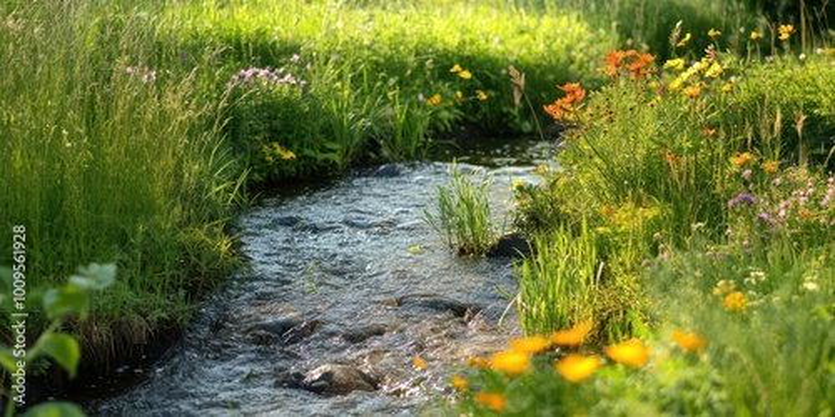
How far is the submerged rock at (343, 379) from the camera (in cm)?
508.2
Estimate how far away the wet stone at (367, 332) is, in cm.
574.2
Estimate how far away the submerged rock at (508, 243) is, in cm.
691.0
